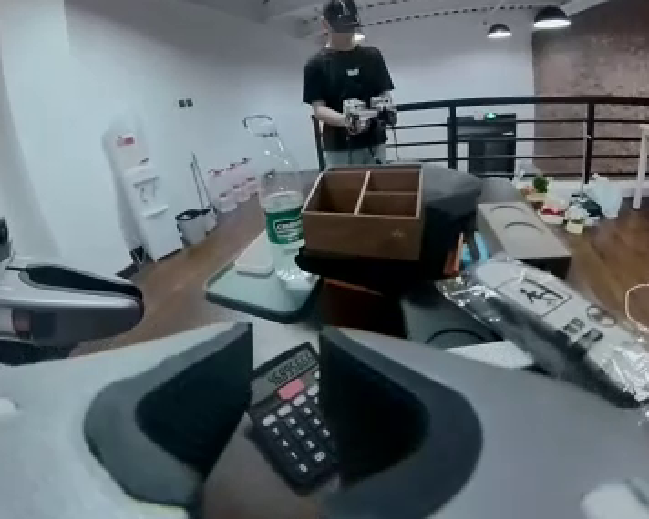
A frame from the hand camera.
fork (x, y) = Not found
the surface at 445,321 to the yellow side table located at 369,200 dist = Not in frame
the surface at 163,272 vs the surface at 195,234 nearer camera = The surface at 163,272
camera-to-calculator distance = 1.0 feet
